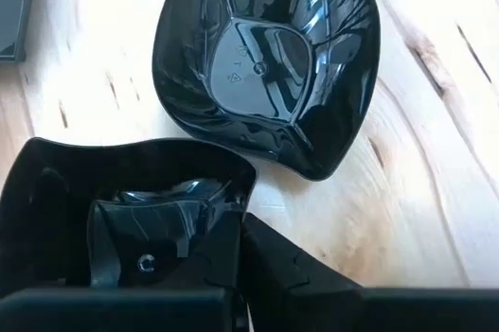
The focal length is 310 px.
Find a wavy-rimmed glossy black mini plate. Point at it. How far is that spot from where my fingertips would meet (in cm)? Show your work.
Where the fingertips would meet: at (239, 224), depth ≈ 10.9 cm
Wavy-rimmed glossy black mini plate: at (264, 62), depth ≈ 12.1 cm
Forward = object depth − fingertip depth = 12.1 − 10.9 = 1.2 cm
Right of the fingertips ≈ 1.1 cm
Down from the fingertips ≈ -6.2 cm
Straight-line distance = √(forward² + right² + down²) = √(1.2² + 1.1² + (-6.2)²) = 6.4 cm
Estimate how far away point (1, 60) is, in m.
0.14
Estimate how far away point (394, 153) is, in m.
0.13
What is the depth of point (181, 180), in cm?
12.7
